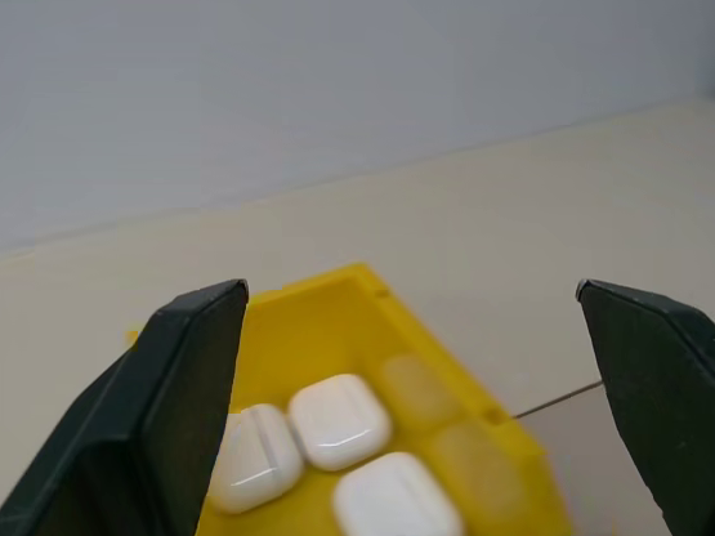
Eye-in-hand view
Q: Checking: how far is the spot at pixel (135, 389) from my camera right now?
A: 0.063 meters
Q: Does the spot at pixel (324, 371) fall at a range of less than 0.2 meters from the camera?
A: nope
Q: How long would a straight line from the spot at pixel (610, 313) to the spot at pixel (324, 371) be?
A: 0.194 meters
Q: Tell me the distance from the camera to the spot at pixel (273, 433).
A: 0.243 meters
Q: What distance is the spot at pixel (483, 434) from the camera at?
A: 0.168 meters
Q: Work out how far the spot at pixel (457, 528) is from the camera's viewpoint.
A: 0.187 meters
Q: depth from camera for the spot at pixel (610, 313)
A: 0.090 meters
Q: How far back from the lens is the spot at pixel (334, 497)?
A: 0.210 meters
